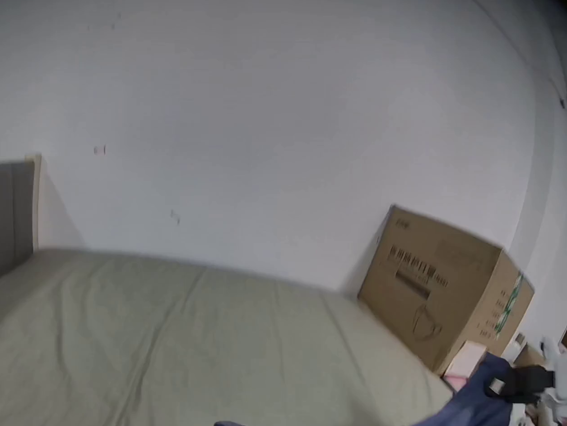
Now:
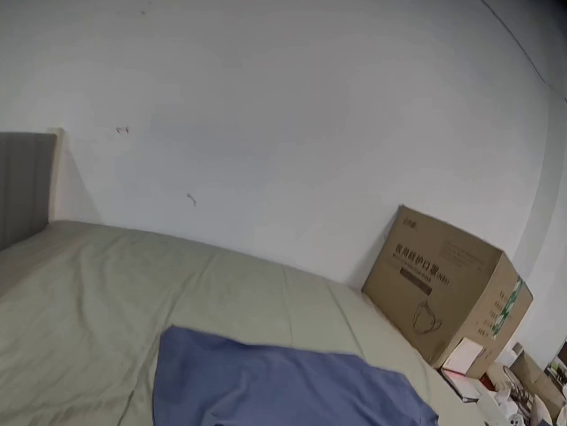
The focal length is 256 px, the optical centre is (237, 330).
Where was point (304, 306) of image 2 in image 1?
[297, 324]
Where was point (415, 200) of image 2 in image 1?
[407, 199]
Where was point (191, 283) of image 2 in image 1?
[175, 310]
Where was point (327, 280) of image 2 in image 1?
[321, 289]
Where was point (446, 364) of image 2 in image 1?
[449, 370]
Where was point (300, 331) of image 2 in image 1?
[292, 354]
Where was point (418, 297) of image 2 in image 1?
[416, 301]
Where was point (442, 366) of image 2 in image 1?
[445, 373]
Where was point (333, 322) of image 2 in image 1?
[328, 338]
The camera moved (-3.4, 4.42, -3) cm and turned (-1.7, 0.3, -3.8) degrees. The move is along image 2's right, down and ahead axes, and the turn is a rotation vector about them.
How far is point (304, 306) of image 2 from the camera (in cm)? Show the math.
In image 1: (297, 324)
Lens distortion: small
Corrected for the turn = (297, 324) rotated by (1.7, -0.3, 3.8) degrees = (296, 320)
Disparity in y = 320 - 306 = 14 px
Pixels from centre = 320 - 330 = -10 px
Depth = (focal length * move down - pixels from centre * move ahead) / disparity = (256 * 4.42 - (-10) * (-3)) / 14 = (1131.52 - 30) / 14 = 1101.52 / 14 = 78.7 cm
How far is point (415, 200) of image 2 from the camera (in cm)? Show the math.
In image 1: (407, 199)
Lens distortion: too large to triangulate
Depth by eye ~ 98.2 cm
